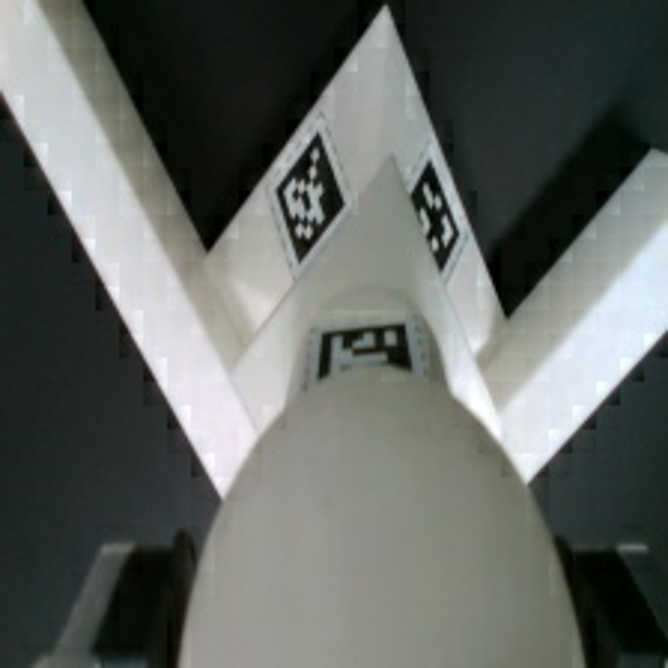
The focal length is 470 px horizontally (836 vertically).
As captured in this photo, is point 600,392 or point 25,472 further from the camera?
point 25,472

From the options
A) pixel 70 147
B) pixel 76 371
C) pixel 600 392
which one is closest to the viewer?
pixel 70 147

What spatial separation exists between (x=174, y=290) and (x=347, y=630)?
0.11 meters

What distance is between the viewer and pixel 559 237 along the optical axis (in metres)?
0.19

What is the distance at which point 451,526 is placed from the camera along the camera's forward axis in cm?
6.9

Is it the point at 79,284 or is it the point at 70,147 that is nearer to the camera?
the point at 70,147

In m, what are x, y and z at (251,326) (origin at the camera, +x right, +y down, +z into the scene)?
(-0.032, 0.000, 0.174)

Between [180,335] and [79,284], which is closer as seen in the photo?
[180,335]

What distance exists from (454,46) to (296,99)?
2.32 inches

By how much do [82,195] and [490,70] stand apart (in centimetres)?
14.2

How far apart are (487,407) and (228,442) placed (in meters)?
0.09

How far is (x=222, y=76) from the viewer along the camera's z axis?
17.2cm

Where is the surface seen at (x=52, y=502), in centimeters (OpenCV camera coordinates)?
(-12.3, 4.2, 20.2)

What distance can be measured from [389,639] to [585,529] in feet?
0.61

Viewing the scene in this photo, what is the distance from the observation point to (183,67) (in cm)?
17.1

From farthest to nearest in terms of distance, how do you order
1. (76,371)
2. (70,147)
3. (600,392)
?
1. (76,371)
2. (600,392)
3. (70,147)

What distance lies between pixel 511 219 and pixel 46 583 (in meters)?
0.22

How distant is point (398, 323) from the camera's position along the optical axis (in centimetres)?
10.4

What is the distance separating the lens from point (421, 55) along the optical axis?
0.568 ft

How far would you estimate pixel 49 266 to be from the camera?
184 mm

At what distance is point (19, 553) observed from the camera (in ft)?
0.68

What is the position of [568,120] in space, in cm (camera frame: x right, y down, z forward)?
(8.7, -4.4, 17.9)

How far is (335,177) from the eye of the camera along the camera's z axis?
162 mm
